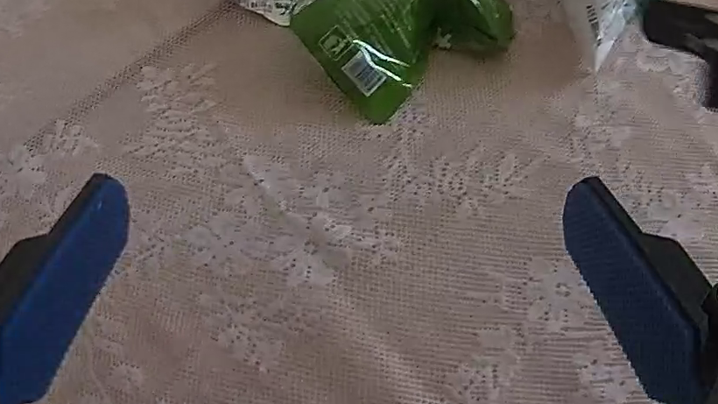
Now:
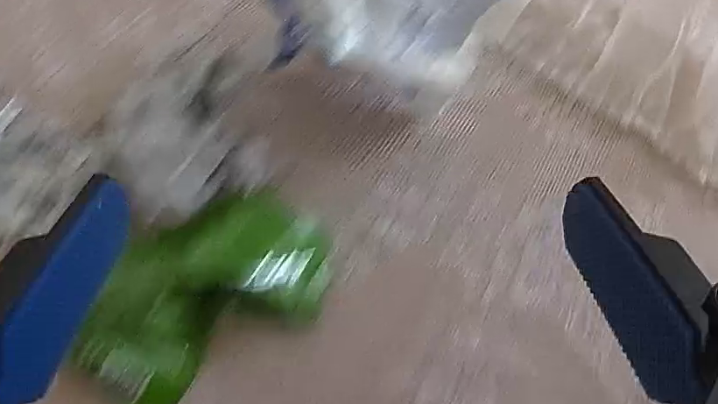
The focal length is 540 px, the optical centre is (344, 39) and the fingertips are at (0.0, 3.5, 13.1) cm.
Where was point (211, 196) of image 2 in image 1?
out of view
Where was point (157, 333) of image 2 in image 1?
[397, 40]
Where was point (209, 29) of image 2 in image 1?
out of view
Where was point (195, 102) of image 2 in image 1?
out of view
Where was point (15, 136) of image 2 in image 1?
out of view
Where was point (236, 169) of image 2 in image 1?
out of view
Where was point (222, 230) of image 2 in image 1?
out of view
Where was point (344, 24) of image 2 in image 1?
out of view
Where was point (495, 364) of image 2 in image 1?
[629, 106]
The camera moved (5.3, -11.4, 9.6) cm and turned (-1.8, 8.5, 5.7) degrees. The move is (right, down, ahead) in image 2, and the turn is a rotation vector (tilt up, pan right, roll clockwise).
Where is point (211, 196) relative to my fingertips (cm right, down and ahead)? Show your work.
Match in image 1: out of view, so can't triangulate
Depth by eye ≈ 18.5 cm
Right of the camera ≈ -4.8 cm
Down from the camera ≈ 5.7 cm
Offset = (right, down, depth) - fingertips = (-4.8, 5.7, 18.5) - (0.0, 3.5, 13.1) = (-4.8, 2.2, 5.4) cm
Would closing now pinch that exact spot? no
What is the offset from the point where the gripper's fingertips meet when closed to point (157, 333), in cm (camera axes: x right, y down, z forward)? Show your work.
Match in image 1: (397, 40)
Lens distortion: too large to triangulate
Depth by eye ≈ 16.3 cm
Right of the camera ≈ -6.7 cm
Down from the camera ≈ 10.4 cm
Offset = (right, down, depth) - fingertips = (-6.7, 10.4, 16.3) - (0.0, 3.5, 13.1) = (-6.7, 6.9, 3.2) cm
Would closing now pinch that exact spot? no
